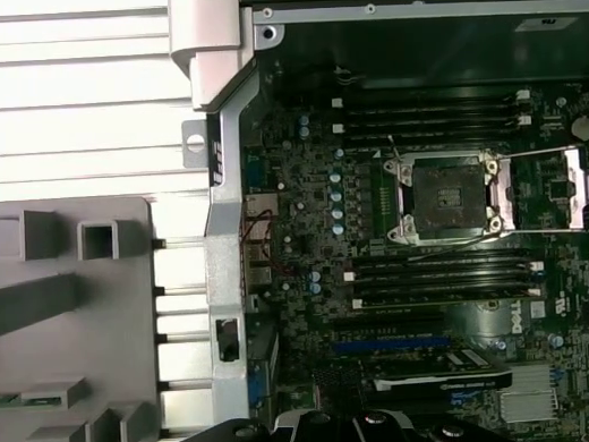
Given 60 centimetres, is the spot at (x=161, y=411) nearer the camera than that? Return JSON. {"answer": true}
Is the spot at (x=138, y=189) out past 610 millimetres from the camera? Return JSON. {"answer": false}
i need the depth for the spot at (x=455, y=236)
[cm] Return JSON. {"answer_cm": 35.6}
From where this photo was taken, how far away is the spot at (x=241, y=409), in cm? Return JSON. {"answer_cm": 21.1}
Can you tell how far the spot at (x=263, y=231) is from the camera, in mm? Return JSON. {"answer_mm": 333}
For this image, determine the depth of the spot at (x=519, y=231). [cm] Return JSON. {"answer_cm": 34.6}
